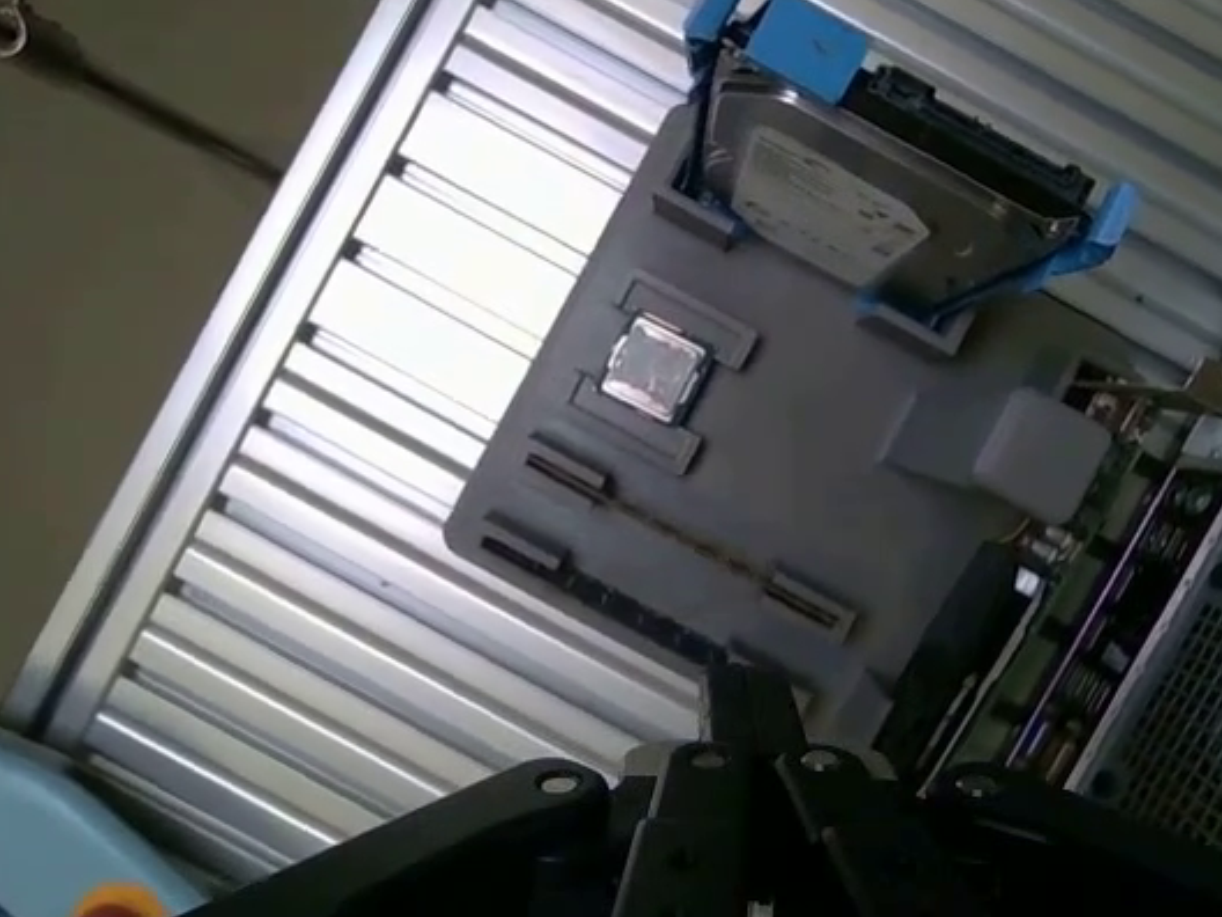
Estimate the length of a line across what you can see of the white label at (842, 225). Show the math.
Physical size ≈ 5.8 cm
Edge pixels: (743, 167), (897, 257)
Size in the image = √((897 - 743)² + (257 - 167)²) = 178 px
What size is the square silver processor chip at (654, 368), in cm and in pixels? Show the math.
Physical size ≈ 3.6 cm
Edge pixels: (613, 348), (696, 389)
Size in the image = √((696 - 613)² + (389 - 348)²) = 93 px
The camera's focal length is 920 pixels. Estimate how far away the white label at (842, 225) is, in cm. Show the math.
Distance from the camera = focal length × physical size / size in the image = 920 × 5.8 / 178 = 30.0 cm
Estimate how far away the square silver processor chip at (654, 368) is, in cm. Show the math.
Distance from the camera = focal length × physical size / size in the image = 920 × 3.6 / 93 = 35.6 cm
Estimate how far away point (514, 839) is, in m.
0.100
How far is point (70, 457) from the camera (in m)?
1.156
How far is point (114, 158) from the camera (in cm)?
114.8
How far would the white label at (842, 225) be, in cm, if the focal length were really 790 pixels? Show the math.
Distance from the camera = focal length × physical size / size in the image = 790 × 5.8 / 178 = 25.7 cm
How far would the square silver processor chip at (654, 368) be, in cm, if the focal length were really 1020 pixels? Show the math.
Distance from the camera = focal length × physical size / size in the image = 1020 × 3.6 / 93 = 39.5 cm
